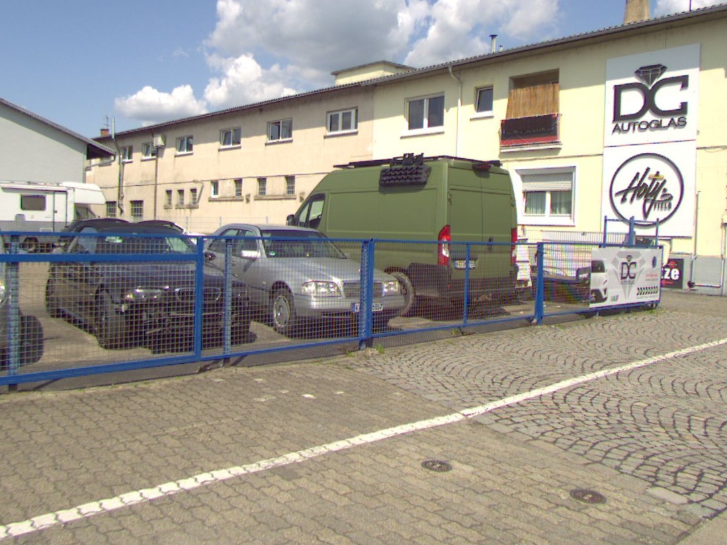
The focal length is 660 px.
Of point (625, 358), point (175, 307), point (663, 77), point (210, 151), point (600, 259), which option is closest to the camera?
point (175, 307)

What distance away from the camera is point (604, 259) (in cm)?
1198

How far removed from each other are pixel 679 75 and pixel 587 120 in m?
2.74

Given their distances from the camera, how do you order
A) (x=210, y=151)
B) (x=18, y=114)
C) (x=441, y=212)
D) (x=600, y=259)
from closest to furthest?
1. (x=441, y=212)
2. (x=600, y=259)
3. (x=18, y=114)
4. (x=210, y=151)

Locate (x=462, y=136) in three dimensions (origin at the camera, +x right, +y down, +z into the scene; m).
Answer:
(3.45, -4.67, 23.67)

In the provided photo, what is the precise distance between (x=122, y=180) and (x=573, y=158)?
31.2 metres

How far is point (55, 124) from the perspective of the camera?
3177cm

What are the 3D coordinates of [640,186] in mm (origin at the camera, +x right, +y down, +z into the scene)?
(7800, -2397, 19485)

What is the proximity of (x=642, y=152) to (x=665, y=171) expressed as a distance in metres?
0.84

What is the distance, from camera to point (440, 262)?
10395 mm

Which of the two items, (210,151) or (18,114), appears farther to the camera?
(210,151)

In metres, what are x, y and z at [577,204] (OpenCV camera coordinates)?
(6.50, -2.03, 20.93)

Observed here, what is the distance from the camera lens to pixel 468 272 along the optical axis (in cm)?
1071

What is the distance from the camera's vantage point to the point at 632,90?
64.1ft

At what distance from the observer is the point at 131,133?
41385 mm

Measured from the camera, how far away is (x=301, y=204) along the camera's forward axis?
12871mm

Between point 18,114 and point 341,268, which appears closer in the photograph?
point 341,268

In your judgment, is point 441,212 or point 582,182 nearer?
point 441,212

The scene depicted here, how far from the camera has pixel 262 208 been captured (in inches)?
1252

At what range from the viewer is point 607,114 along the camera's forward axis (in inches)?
791

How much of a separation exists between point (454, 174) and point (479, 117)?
13.5 meters

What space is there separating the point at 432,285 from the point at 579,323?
255 centimetres

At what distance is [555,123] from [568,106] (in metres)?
0.61
